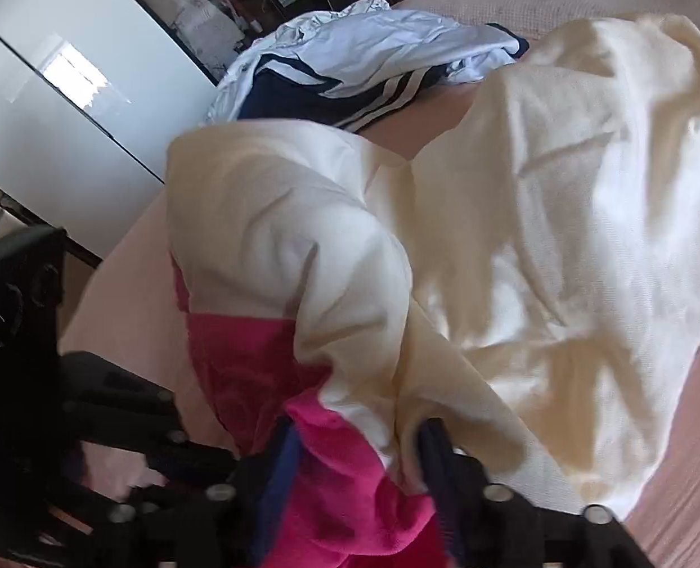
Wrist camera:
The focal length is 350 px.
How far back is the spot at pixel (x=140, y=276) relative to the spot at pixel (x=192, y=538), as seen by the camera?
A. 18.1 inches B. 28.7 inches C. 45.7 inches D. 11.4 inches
D. 11.4 inches

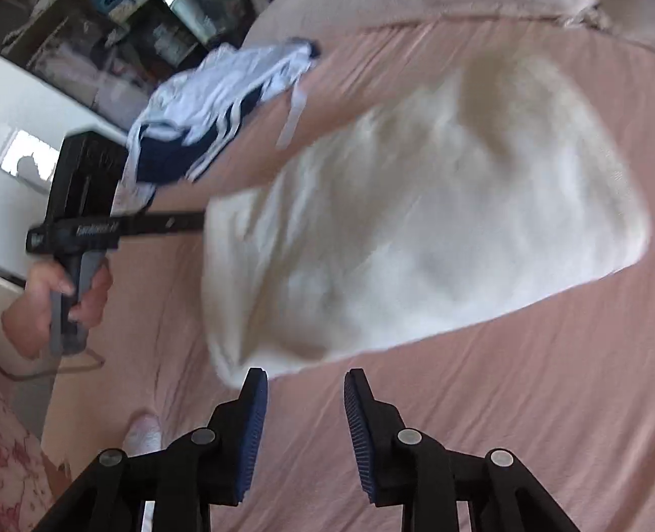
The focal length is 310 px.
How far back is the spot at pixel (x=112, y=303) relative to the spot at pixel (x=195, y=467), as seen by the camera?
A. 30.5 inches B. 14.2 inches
B. 14.2 inches

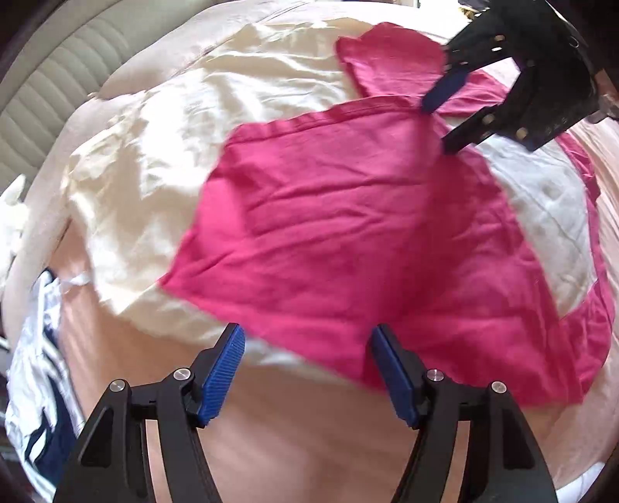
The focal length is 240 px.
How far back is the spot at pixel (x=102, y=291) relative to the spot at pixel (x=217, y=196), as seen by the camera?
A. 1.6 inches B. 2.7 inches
A. 1.6 inches

